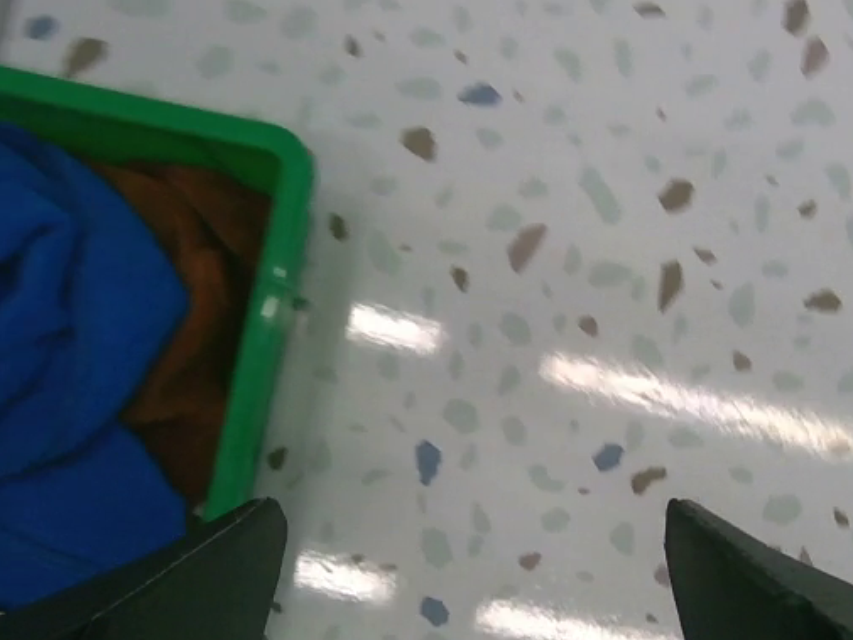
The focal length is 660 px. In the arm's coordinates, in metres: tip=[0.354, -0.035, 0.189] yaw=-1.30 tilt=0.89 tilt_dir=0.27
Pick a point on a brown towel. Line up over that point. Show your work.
Brown towel: pixel (205, 220)
Spot straight below the gripper: (487, 469)
Offset right in the picture ~ -0.127 m
Offset up in the picture ~ 0.113 m
Picture right, in the arm's axes = (cos(yaw), sin(yaw)) = (cos(-1.30), sin(-1.30)) = (0.267, -0.964)
Picture up, in the arm's axes = (-sin(yaw), cos(yaw)) = (0.964, 0.267)
Move = offset right * picture right + offset up * picture up = -0.127 * (0.267, -0.964) + 0.113 * (0.964, 0.267) = (0.075, 0.153) m
Goal = tip + move = (0.354, -0.035) + (0.075, 0.153) = (0.429, 0.118) m
Distance to move = sqrt(0.075**2 + 0.153**2) = 0.170 m
Lined up before moving (within 0.02 m)? 0.170 >= 0.02, so no
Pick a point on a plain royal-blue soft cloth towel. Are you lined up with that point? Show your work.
Plain royal-blue soft cloth towel: pixel (70, 298)
Spot straight below the gripper: (487, 469)
Offset right in the picture ~ -0.161 m
Offset up in the picture ~ 0.070 m
Picture right, in the arm's axes = (cos(yaw), sin(yaw)) = (cos(-1.30), sin(-1.30)) = (0.267, -0.964)
Picture up, in the arm's axes = (-sin(yaw), cos(yaw)) = (0.964, 0.267)
Move = offset right * picture right + offset up * picture up = -0.161 * (0.267, -0.964) + 0.070 * (0.964, 0.267) = (0.024, 0.174) m
Goal = tip + move = (0.354, -0.035) + (0.024, 0.174) = (0.378, 0.139) m
Distance to move = sqrt(0.024**2 + 0.174**2) = 0.176 m
Lined up (within 0.02 m)? 0.176 >= 0.02, so no
